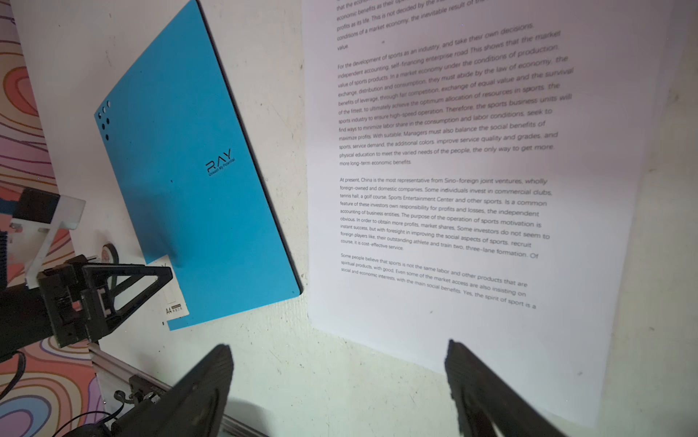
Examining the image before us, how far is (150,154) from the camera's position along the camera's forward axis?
0.332 metres

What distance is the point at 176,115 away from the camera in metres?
0.295

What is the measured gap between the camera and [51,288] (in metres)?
0.232

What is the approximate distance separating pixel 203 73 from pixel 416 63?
8.83 inches

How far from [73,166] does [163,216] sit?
0.944 feet

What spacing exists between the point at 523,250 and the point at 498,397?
129 mm

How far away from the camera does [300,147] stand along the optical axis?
22.9 centimetres

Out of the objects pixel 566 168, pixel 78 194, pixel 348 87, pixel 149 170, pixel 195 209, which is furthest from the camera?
pixel 78 194

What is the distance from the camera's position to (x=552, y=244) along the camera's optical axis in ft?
0.509

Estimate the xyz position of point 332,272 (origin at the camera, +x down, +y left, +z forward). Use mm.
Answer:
(49, 3, 235)

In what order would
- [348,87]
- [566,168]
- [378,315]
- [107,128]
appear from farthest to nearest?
[107,128], [378,315], [348,87], [566,168]

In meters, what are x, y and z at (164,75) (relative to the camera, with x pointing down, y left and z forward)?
(-0.160, 0.205, 0.294)

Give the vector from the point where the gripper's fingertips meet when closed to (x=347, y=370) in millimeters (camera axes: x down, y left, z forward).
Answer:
(95, -13, 154)

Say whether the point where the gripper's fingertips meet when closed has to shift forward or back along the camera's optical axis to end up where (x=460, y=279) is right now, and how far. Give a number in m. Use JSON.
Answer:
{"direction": "forward", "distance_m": 0.089}

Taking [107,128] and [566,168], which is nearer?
[566,168]

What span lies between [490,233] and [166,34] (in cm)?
38.3

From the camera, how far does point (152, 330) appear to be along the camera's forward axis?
0.427m

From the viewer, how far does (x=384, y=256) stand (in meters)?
0.208

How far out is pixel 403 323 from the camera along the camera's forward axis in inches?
8.29

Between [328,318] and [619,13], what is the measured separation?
27.5cm

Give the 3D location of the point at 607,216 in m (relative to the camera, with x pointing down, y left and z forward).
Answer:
(-0.001, -0.158, 0.142)

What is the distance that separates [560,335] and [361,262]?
0.142 meters

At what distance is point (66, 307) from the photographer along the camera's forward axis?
0.242m

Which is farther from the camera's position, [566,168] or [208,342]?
[208,342]

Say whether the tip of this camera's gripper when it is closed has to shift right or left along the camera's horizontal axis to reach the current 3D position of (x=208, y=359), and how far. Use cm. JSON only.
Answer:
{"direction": "left", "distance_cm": 4.2}

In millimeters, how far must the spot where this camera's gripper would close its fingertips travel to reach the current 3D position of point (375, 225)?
127
